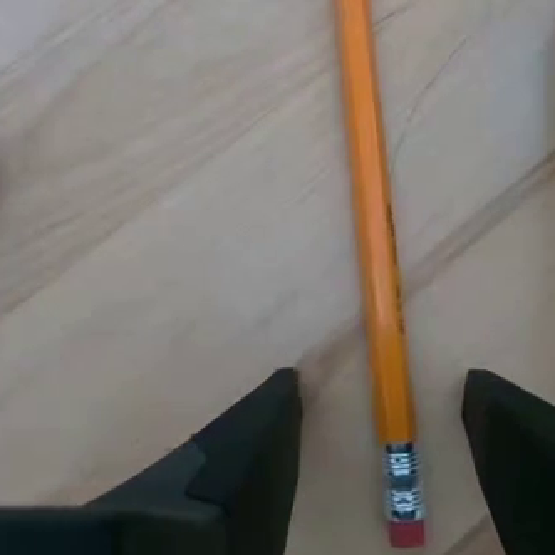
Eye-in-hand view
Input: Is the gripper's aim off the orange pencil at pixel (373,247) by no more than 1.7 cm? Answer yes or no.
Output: no
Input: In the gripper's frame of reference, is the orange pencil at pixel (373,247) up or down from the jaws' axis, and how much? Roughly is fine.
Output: 3 cm up
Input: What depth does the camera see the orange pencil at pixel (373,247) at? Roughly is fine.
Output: 11 cm
